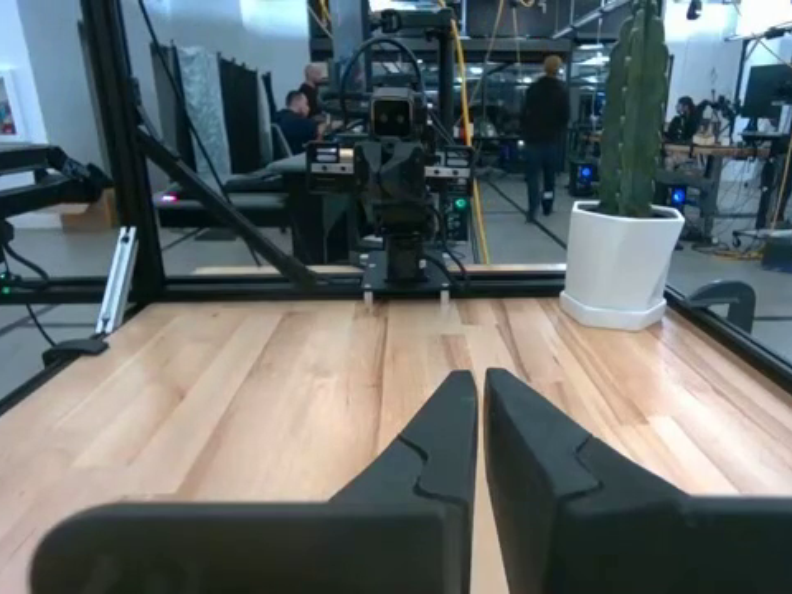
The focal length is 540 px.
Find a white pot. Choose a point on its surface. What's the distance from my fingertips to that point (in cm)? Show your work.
Where the fingertips would meet: at (481, 390), depth ≈ 10.9 cm
White pot: at (619, 253), depth ≈ 62.3 cm
Forward = object depth - fingertip depth = 62.3 - 10.9 = 51.4 cm
Right of the fingertips ≈ 21.1 cm
Down from the fingertips ≈ -7.3 cm
Total distance = √(forward² + right² + down²) = √(51.4² + 21.1² + (-7.3)²) = 56.0 cm
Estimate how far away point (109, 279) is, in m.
0.688
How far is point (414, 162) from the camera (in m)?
0.561
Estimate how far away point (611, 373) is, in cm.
54.5
